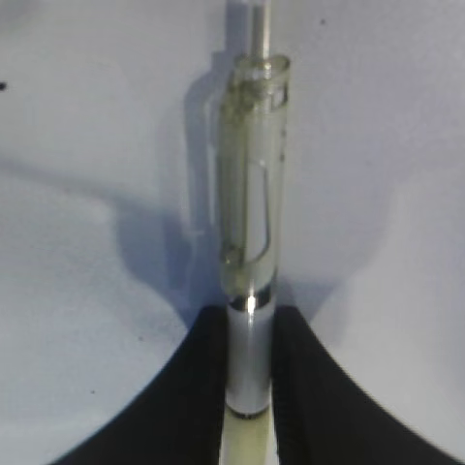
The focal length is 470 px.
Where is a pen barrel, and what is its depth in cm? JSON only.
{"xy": [254, 107], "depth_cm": 9.3}
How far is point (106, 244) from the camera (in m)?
0.105
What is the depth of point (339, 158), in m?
0.102
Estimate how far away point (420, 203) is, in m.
0.107
